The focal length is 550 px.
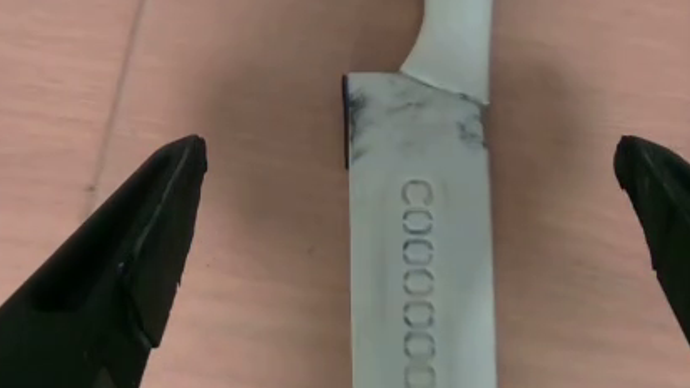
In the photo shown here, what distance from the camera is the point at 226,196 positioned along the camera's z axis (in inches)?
7.42

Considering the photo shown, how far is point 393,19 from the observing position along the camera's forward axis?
198 mm

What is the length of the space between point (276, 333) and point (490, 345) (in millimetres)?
67

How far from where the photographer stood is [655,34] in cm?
19.1

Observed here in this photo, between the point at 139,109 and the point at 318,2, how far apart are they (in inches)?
2.96

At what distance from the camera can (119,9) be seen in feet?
0.669

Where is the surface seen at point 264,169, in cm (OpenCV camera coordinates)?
(-2.7, -0.8, 19.0)

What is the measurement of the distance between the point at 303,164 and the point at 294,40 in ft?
0.154

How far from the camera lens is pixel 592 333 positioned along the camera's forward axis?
0.570 ft

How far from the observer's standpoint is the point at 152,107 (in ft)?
0.643

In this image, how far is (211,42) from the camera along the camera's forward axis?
0.655 feet

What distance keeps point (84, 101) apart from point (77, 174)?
0.088 feet

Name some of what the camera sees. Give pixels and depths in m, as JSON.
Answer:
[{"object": "knife", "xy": [425, 280], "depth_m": 0.167}]

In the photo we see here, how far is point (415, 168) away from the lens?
0.172 m

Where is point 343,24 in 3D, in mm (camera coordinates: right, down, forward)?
(0, -62, 198)
